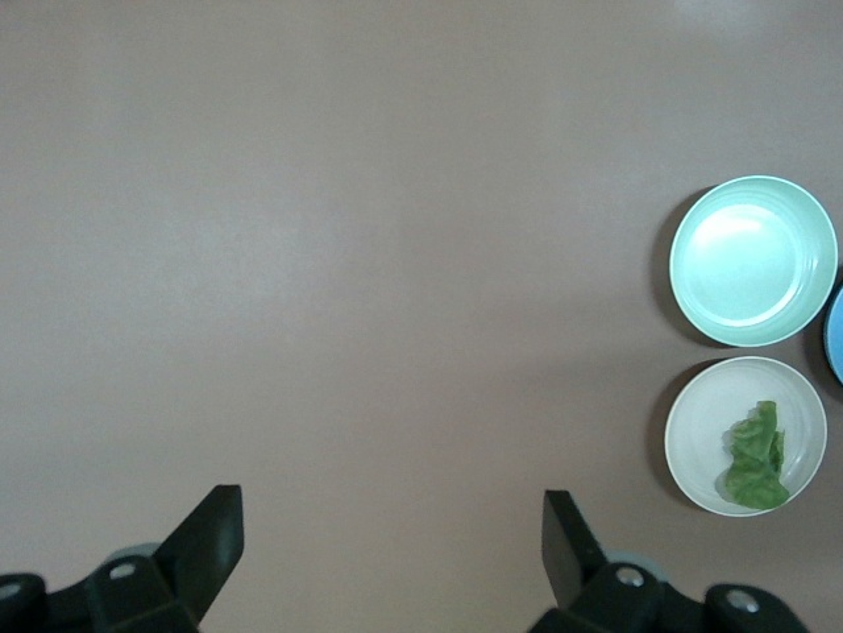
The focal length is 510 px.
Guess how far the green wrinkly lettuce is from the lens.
61.1cm.
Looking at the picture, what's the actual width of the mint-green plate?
19.6cm.
